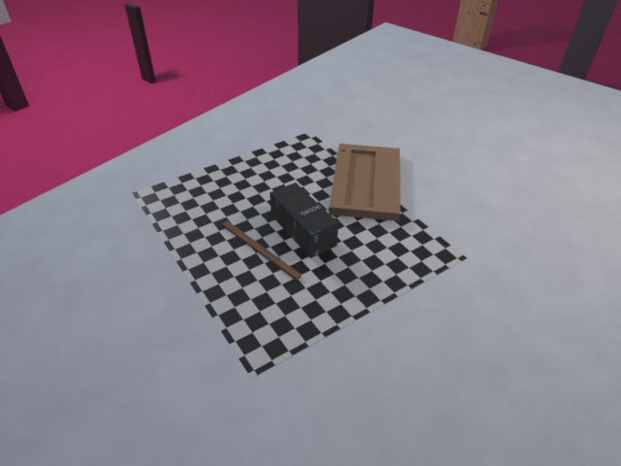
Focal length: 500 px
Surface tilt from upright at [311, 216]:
90 degrees
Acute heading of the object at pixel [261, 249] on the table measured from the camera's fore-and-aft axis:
47 degrees
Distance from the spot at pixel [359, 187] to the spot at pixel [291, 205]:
6.1 inches
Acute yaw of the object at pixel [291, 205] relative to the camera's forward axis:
34 degrees
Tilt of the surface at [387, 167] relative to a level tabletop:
0 degrees
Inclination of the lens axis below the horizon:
43 degrees
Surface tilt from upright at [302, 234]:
1 degree
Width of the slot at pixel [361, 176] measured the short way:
1.8 inches
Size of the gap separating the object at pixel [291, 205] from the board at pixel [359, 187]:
1.3 inches
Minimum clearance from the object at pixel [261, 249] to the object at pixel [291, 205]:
1.4 inches
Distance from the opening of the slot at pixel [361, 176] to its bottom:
0.3 inches
